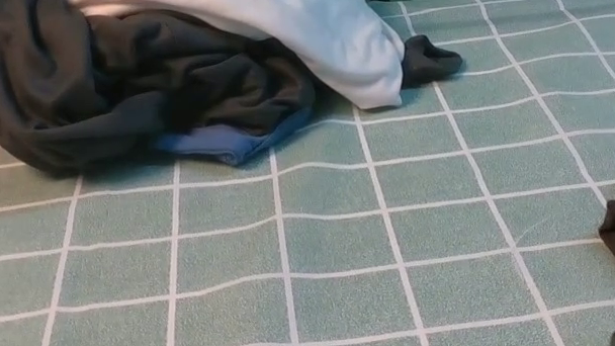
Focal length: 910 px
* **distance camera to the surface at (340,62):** 46.6 centimeters
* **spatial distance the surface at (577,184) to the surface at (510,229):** 4.5 centimeters
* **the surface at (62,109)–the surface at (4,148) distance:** 3.9 centimeters
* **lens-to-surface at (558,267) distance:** 36.9 centimeters
